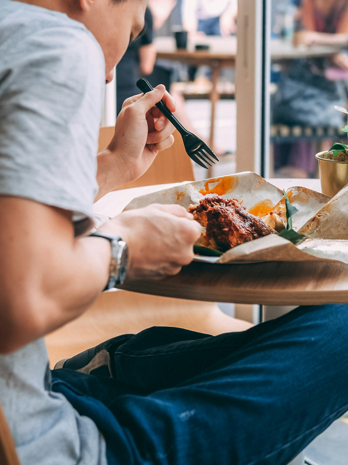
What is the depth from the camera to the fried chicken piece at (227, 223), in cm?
98.1
